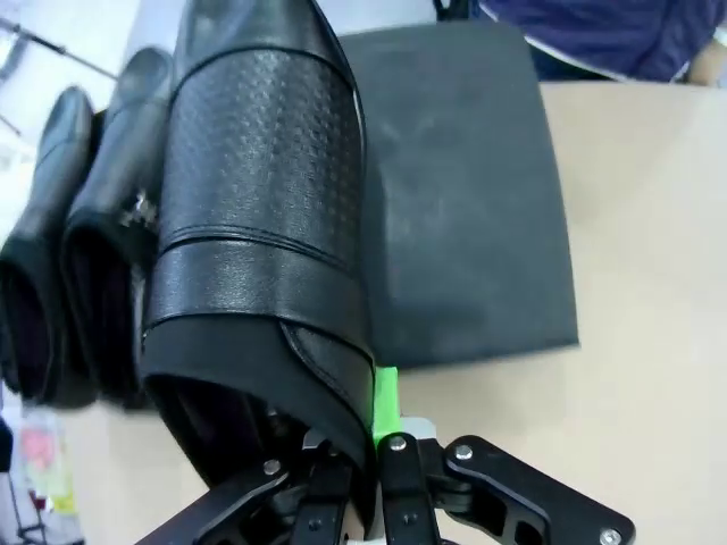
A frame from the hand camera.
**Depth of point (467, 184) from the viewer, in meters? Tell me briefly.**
The distance between the lens and point (467, 184) is 0.274 m.

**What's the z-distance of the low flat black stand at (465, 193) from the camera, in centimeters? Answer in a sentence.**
Measured from the camera, the low flat black stand at (465, 193) is 27.4 cm away.

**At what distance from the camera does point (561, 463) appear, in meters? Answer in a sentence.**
Relative to the camera, point (561, 463) sits at a depth of 0.303 m.

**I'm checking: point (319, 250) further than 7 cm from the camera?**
yes

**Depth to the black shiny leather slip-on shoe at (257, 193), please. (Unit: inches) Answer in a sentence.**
The depth of the black shiny leather slip-on shoe at (257, 193) is 4.1 in.

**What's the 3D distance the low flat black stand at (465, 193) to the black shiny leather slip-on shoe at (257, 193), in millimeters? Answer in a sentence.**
A straight line from the low flat black stand at (465, 193) to the black shiny leather slip-on shoe at (257, 193) would be 198 mm long.

